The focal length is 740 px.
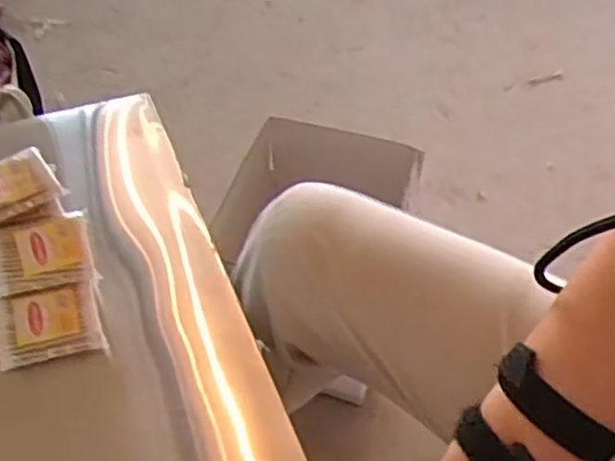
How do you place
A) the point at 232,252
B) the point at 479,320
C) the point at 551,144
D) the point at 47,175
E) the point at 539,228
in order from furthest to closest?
the point at 551,144 → the point at 539,228 → the point at 232,252 → the point at 47,175 → the point at 479,320

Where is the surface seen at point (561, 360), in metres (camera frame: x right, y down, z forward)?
(0.127, 0.065, 0.370)

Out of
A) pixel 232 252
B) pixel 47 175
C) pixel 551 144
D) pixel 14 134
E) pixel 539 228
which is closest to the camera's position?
pixel 47 175

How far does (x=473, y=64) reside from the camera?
4.882 ft

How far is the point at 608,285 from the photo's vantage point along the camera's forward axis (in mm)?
348

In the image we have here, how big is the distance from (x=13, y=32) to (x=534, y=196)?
103.4 cm

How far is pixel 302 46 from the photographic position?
1.474 meters

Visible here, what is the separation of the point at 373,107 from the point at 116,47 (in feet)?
1.702

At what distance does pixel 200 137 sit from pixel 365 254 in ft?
2.572

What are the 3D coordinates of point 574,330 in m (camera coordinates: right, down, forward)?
(0.132, 0.049, 0.364)

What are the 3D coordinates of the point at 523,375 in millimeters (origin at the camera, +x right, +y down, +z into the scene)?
(110, 74, 377)

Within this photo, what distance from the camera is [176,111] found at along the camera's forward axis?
1324 millimetres

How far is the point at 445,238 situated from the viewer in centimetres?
54.8

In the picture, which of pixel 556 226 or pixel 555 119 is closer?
pixel 556 226

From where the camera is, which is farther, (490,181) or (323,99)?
(323,99)

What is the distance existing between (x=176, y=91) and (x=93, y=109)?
69.0 cm

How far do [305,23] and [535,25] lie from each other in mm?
508

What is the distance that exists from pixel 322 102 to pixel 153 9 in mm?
406

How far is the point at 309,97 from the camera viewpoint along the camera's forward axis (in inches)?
55.46

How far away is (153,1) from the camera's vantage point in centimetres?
151.0

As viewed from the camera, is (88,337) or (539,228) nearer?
(88,337)

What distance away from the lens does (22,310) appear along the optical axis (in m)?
0.533

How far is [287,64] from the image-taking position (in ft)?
4.739
